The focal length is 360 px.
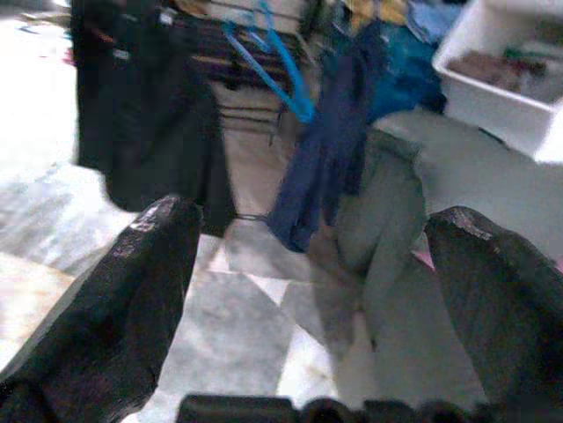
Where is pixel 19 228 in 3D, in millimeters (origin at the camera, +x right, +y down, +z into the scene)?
(-748, 58, 1022)

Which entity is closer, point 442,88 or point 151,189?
point 151,189

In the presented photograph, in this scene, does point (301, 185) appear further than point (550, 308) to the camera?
Yes

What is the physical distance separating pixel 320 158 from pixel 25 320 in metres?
0.79

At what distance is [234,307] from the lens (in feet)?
3.17

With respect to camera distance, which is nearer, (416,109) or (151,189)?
(151,189)

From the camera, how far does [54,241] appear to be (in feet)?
3.33

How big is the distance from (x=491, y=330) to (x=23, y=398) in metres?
0.09

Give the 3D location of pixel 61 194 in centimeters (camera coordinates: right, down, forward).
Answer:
(-71.5, -4.6, 116.1)

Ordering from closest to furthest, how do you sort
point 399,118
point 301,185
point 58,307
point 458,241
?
point 58,307 < point 458,241 < point 301,185 < point 399,118

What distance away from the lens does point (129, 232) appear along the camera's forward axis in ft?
0.24

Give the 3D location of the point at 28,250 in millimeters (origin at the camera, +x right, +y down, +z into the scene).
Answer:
(-689, 115, 974)

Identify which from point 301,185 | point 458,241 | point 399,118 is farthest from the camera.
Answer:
point 399,118

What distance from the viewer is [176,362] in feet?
2.71

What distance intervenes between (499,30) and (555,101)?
248 millimetres

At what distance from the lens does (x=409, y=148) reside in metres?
0.79

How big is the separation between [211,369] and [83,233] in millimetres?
569

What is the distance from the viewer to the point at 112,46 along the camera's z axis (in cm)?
53.1

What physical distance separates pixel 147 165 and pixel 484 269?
57.7cm

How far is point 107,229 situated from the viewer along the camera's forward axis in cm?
108.6

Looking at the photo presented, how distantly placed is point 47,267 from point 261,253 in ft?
1.94

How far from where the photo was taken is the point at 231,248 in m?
1.12

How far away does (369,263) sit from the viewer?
1.01 m
